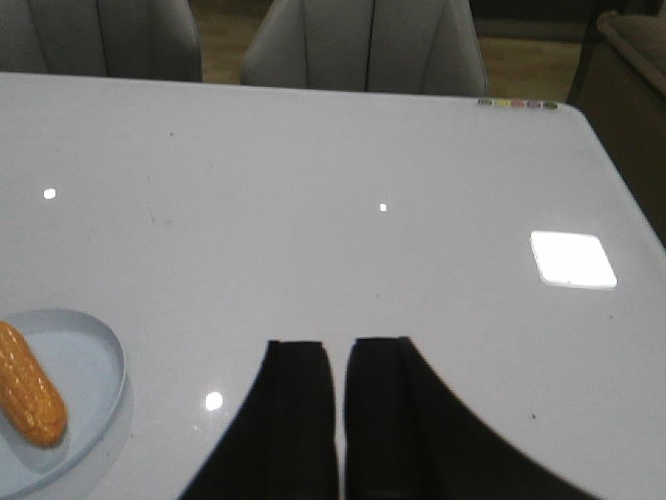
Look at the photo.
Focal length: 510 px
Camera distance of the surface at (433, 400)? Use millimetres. Approx. 87 mm
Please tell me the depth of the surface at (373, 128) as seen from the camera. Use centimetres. Approx. 83.9 cm
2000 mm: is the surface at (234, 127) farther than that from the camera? No
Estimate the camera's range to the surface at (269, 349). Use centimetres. Approx. 10.9 cm
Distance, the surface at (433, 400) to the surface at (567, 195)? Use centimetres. Approx. 70.9 cm
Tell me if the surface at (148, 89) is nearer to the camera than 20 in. No
